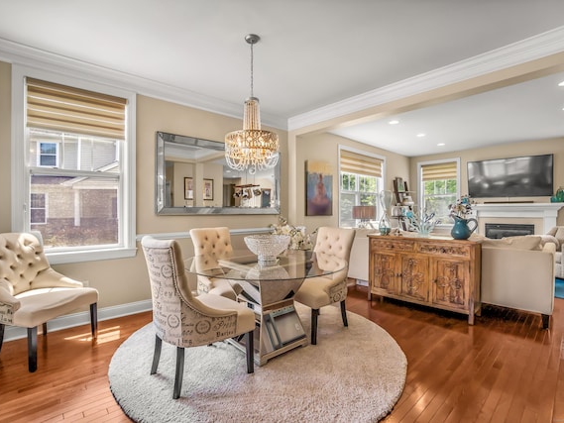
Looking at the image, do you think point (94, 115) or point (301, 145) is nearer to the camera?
point (94, 115)

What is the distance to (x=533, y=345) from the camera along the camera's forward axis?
2704mm

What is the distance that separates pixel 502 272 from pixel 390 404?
2329 millimetres

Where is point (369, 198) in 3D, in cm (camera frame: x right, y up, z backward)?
(196, 29, -692)

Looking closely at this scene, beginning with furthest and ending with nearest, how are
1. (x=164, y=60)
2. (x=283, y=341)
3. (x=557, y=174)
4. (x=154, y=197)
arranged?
(x=557, y=174) → (x=154, y=197) → (x=164, y=60) → (x=283, y=341)

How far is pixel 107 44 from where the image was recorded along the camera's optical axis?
2616 mm

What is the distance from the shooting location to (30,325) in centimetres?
208

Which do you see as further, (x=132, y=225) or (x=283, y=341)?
(x=132, y=225)

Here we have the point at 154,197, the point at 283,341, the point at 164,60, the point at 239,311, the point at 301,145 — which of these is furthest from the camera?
the point at 301,145

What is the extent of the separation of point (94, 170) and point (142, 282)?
4.41 ft

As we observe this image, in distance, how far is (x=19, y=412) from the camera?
67.6 inches

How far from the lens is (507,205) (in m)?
6.81

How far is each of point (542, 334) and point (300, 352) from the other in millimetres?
2340

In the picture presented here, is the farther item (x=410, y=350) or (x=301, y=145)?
(x=301, y=145)

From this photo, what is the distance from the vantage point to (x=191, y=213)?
12.5ft

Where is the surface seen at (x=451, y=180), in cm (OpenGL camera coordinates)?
(428, 78, -785)

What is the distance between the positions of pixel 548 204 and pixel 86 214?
8.07 meters

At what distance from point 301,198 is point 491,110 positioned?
308 cm

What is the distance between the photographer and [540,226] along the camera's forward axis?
649 cm

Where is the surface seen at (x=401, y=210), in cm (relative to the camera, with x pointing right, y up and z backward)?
(299, 3, -769)

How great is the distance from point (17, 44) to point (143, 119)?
119cm

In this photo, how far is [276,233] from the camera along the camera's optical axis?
4.26 metres

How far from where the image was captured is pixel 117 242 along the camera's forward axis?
3348 mm
